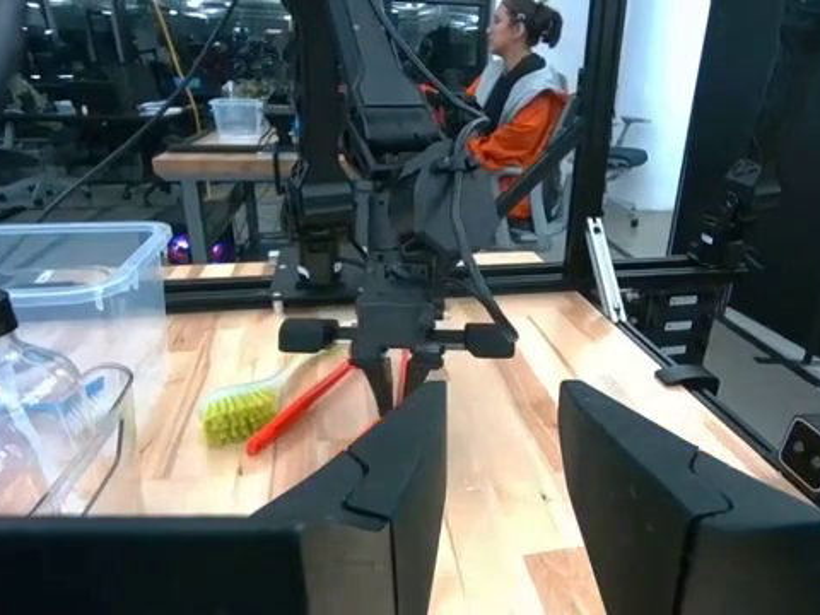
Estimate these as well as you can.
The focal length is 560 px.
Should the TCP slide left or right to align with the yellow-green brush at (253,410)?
left
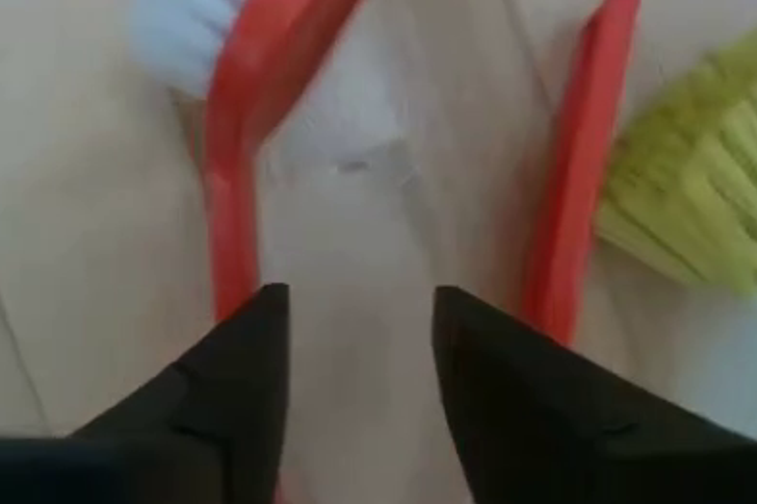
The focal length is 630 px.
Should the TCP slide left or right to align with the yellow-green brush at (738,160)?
right
